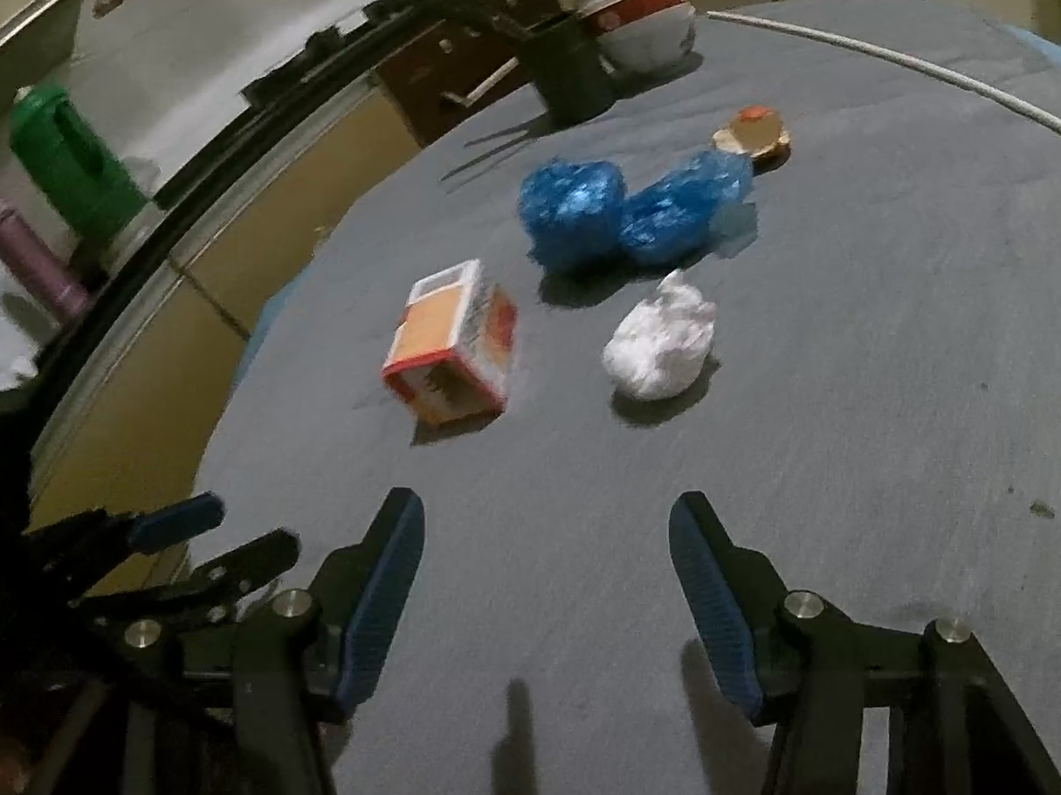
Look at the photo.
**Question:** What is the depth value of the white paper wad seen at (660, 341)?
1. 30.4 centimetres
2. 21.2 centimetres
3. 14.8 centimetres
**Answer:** 2.

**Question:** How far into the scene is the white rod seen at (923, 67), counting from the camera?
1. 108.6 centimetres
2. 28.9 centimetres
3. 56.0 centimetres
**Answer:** 2.

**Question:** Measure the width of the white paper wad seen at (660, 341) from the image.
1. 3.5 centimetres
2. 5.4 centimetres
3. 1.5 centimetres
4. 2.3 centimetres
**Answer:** 2.

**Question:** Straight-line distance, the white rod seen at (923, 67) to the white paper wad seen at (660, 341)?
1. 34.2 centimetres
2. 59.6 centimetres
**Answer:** 1.

